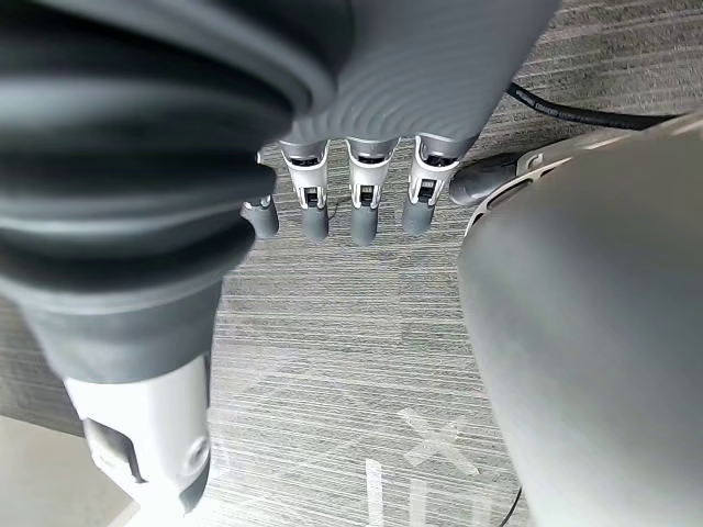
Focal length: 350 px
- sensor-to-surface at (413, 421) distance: 77.6 cm.
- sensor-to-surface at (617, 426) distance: 11.0 cm.
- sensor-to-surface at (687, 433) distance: 9.6 cm.
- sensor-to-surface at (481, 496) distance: 78.5 cm.
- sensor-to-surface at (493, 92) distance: 8.8 cm.
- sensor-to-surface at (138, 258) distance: 5.1 cm.
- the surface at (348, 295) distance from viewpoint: 72.2 cm.
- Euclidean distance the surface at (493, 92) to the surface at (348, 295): 63.9 cm.
